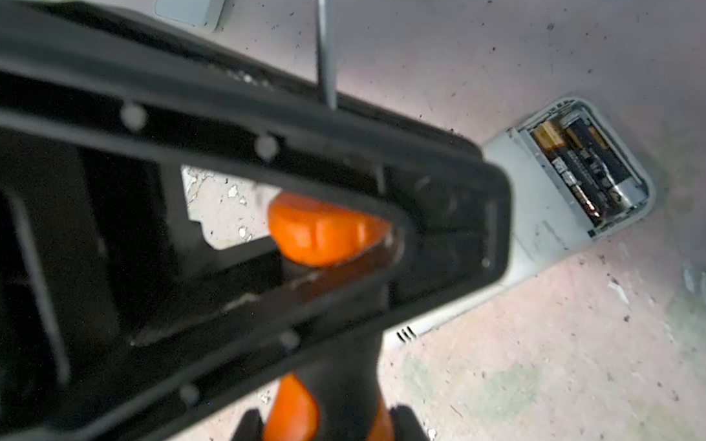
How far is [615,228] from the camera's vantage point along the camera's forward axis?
18.3cm

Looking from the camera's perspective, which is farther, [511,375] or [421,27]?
[421,27]

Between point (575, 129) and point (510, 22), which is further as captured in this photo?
point (510, 22)

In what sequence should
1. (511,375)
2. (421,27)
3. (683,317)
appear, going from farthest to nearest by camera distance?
(421,27) > (511,375) > (683,317)

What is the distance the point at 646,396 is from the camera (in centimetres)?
18.6

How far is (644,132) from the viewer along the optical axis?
188 mm

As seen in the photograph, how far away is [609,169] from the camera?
18.2 cm

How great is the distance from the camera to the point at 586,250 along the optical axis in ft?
0.639

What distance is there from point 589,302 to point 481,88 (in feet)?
0.330

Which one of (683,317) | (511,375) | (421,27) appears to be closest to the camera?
(683,317)

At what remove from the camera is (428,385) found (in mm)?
221

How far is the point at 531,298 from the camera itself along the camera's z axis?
0.668ft

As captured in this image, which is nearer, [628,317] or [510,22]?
[628,317]

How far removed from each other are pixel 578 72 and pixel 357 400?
184 millimetres

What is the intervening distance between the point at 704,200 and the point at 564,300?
0.208 ft

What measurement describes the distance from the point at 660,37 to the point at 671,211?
0.068 meters

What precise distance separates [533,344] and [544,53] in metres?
0.123

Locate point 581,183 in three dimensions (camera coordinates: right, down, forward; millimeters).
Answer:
(92, -15, 184)

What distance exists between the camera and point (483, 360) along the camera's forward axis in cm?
21.1

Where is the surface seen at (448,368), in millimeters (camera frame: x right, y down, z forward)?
(44, 64, 217)

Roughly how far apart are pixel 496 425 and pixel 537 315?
5.0 centimetres

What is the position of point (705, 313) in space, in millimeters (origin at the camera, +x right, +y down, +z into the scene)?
(133, 32, 179)

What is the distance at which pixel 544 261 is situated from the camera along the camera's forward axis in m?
0.187
